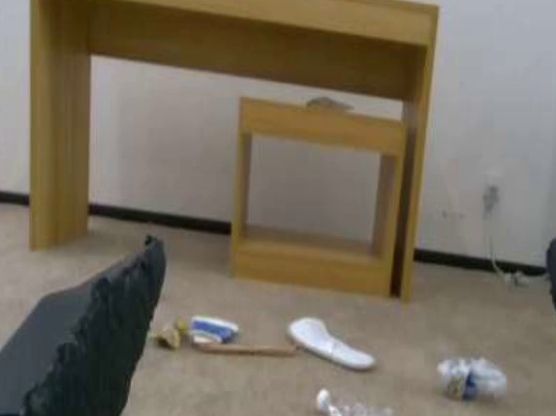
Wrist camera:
Q1. Work out how much farther point (x=469, y=71) lies from the camera than point (x=495, y=333) does. (Unit: m)
A1. 0.75 m

Q2. what is distance of point (x=362, y=193) to the camera
(Unit: m)
A2. 2.25 m

Q3. Work out how far point (x=495, y=333) is from point (x=414, y=344). (Unit: m)
A3. 0.35 m

Q4. Between point (x=414, y=344) and point (x=166, y=214), which is at greater depth?
A4. point (x=166, y=214)

Q5. Is point (x=21, y=151) less than 1 m from the camera? Write 1 for yes and 0 for no.
A5. 0

Q6. From the camera, how far is point (x=231, y=3)? (Unit: m)
A6. 1.63 m

